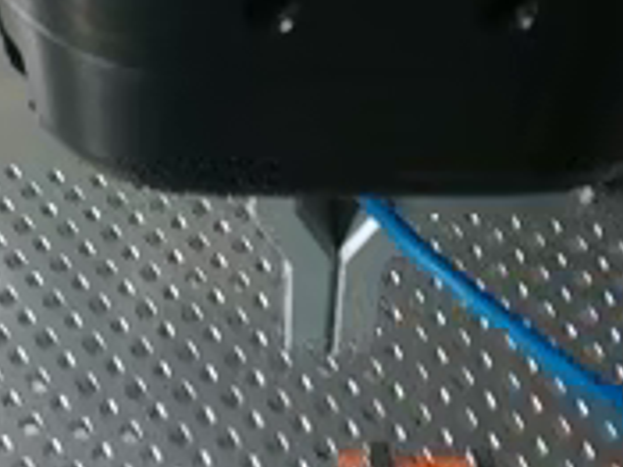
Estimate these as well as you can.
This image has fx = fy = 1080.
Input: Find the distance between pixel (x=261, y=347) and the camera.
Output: 464 millimetres.
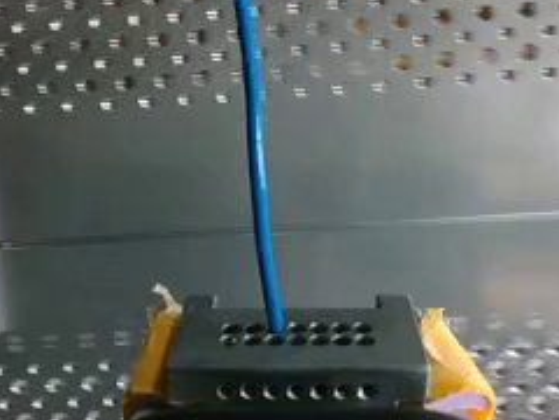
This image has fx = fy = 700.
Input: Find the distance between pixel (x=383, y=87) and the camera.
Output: 353 millimetres.
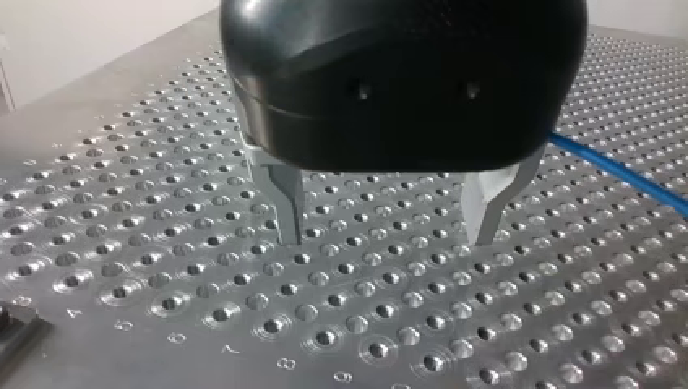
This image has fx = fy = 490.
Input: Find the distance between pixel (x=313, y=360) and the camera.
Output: 174 millimetres.
